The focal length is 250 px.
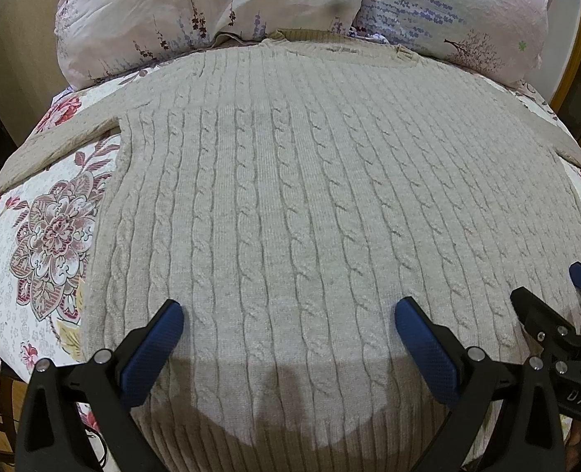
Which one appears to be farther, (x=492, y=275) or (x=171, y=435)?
(x=492, y=275)

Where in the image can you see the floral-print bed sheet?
(43,231)

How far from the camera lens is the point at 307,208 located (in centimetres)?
14.5

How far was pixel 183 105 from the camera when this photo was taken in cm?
20.8

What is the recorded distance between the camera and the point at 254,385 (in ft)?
0.327

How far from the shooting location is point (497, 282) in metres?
0.118

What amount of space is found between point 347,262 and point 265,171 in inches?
3.08

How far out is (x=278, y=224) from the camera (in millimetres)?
140

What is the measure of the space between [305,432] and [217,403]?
42mm

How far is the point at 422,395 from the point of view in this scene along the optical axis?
0.308 ft

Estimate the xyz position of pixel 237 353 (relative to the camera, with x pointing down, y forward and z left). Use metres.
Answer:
(0.054, 0.107, 0.024)

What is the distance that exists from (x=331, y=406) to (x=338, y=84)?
273mm

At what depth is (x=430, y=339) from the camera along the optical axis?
0.080 meters

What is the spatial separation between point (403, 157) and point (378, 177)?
3.4 centimetres

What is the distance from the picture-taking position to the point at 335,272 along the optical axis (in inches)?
4.97

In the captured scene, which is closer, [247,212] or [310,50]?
[247,212]

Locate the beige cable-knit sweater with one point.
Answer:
(312, 210)

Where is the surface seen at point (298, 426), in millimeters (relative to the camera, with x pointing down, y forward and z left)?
(86, 90, -4)

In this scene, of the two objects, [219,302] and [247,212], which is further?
[247,212]
